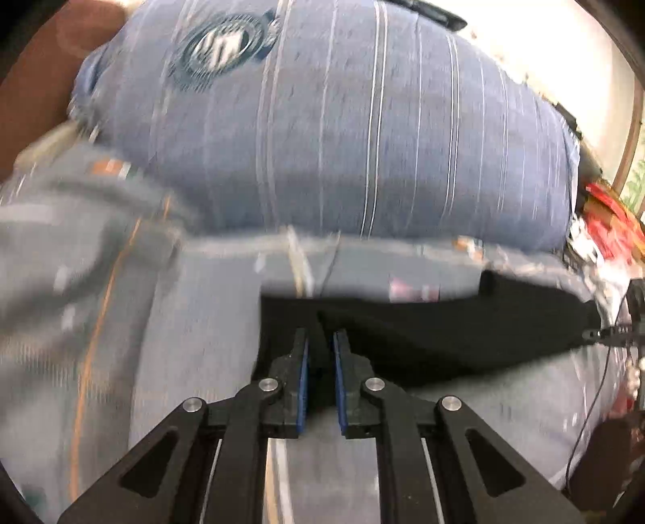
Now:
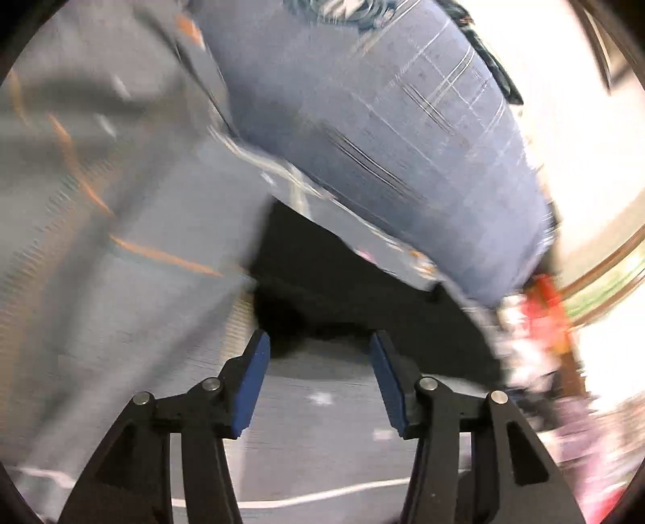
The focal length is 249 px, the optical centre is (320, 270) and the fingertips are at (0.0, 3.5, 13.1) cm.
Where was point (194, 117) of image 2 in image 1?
[157, 248]
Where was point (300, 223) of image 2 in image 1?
[302, 305]
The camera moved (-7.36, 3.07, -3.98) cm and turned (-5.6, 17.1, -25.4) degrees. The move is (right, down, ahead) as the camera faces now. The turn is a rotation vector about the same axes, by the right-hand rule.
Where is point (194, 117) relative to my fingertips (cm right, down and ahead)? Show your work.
Same point in image 1: (157, 248)
Lens distortion: large, but it mostly cancels out here
Corrected for the turn = (157, 248) rotated by (5.6, -17.1, 25.4) degrees = (58, 103)
Parallax in x = 58 - 194 = -136 px
Pixels from centre = 58 - 320 = -262 px
Depth = (focal length × move right - pixels from centre × move ahead) / parallax = (249 × (-7.36) - (-262) × (-3.98)) / (-136) = (-1832.64 - 1042.76) / (-136) = -2875.4 / (-136) = 21.1 cm
Right of the camera ≈ -14.0 cm
Down from the camera ≈ -17.1 cm
Offset = (right, down, depth) - fingertips = (-14.0, -17.1, 21.1) - (0.0, 3.5, 13.1) = (-14.0, -20.6, 8.0) cm
Between the fingers? no
